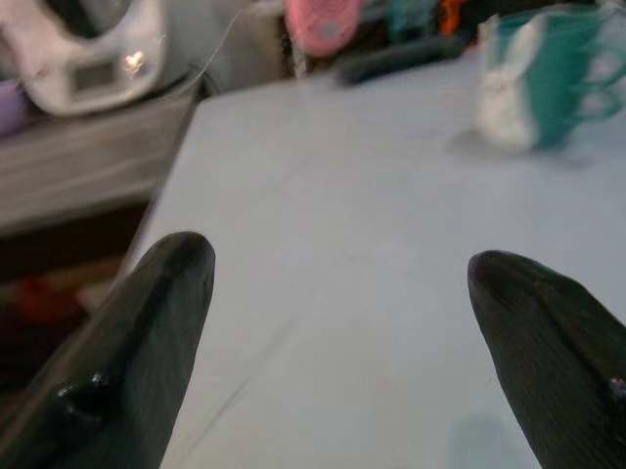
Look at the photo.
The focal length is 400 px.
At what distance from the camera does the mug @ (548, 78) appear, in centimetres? Roughly 28.0 cm.
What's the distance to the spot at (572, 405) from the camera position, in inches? It's about 2.5 in away.
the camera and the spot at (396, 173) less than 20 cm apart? No.
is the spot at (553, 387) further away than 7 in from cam No.
